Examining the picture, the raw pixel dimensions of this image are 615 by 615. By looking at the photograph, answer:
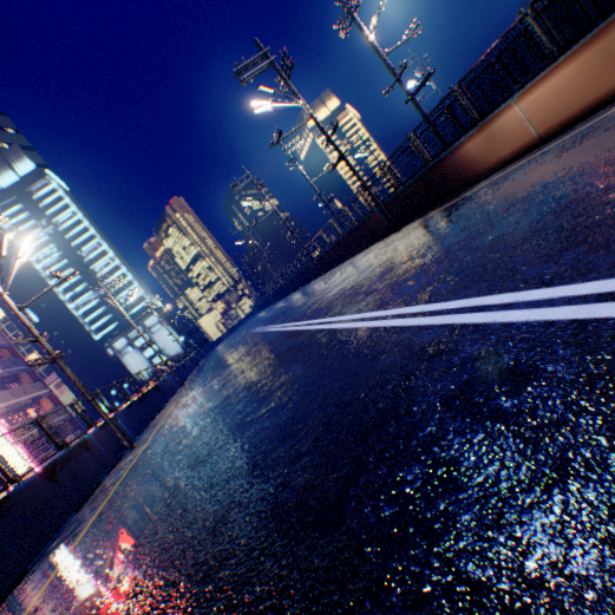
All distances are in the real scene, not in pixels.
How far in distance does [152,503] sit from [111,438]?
32.0 ft

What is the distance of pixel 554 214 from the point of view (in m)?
4.20

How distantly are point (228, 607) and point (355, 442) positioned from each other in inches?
48.3

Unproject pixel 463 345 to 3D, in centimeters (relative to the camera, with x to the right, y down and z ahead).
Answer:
(117, 29, 291)

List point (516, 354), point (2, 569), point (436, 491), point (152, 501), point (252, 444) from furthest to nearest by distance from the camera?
point (2, 569) → point (152, 501) → point (252, 444) → point (516, 354) → point (436, 491)

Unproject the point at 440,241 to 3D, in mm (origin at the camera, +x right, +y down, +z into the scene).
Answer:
(2546, -1263, 7415)

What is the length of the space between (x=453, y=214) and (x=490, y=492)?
892 centimetres

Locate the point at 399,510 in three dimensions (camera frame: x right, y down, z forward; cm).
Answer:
(44, 97, 182)

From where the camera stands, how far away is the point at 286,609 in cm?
173

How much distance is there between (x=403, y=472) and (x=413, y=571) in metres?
0.60

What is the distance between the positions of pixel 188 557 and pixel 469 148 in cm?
1213

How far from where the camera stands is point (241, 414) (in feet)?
19.5

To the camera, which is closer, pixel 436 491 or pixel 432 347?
pixel 436 491

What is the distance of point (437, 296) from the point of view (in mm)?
4426

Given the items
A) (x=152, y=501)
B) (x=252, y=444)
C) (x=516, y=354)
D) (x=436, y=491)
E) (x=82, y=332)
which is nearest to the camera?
(x=436, y=491)

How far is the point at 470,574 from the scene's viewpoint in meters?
1.33

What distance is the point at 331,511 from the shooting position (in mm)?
2165

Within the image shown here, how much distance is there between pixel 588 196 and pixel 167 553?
523 centimetres

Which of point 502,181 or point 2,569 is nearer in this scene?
point 2,569

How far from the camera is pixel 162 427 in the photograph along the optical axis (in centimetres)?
1226

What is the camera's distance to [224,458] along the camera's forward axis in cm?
447

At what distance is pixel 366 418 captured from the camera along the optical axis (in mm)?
2907
